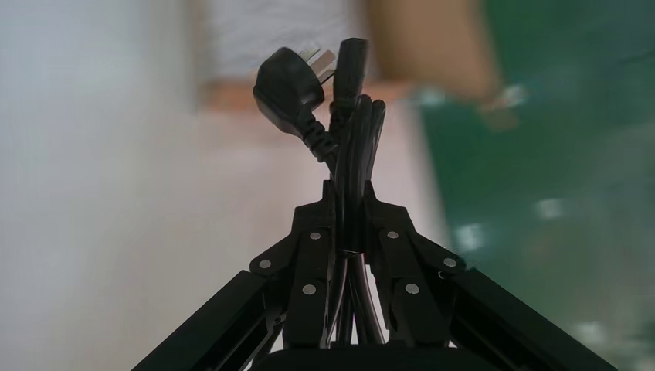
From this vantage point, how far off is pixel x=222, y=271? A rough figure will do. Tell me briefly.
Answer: 0.25 m from the camera.
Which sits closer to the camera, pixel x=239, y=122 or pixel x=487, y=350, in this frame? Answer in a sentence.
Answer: The nearer one is pixel x=487, y=350.
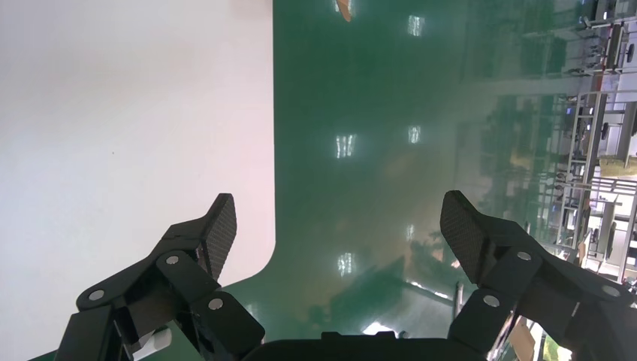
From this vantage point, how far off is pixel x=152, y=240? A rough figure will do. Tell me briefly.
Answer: 0.29 m from the camera.
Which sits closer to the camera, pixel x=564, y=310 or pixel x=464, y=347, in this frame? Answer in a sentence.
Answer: The nearer one is pixel x=464, y=347.
